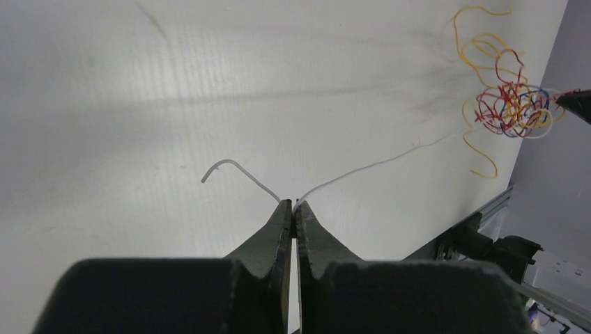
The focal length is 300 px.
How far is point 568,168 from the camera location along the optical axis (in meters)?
0.750

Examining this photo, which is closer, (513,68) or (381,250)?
(381,250)

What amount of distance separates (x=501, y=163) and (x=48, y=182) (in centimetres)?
85.7

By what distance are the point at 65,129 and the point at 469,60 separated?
526 mm

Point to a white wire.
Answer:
[362,169]

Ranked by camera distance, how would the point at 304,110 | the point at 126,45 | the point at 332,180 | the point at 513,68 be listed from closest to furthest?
the point at 126,45 → the point at 304,110 → the point at 332,180 → the point at 513,68

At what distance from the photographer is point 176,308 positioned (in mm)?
29

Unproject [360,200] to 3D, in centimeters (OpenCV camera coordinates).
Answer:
(8.5, 4.6, 41.7)

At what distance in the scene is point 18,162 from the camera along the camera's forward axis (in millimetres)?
182

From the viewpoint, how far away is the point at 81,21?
0.586ft

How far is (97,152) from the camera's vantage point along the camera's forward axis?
20.6cm

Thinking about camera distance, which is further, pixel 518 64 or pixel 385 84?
pixel 518 64

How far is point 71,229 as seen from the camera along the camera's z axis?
212 mm

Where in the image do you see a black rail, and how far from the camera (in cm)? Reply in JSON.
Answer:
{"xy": [488, 240], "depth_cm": 65.3}

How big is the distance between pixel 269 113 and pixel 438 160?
1.188 ft

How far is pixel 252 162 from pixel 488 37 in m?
0.455

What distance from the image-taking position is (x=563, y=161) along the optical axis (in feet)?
2.465

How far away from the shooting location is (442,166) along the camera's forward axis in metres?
0.536

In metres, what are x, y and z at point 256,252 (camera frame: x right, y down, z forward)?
(-0.012, 0.023, 0.081)
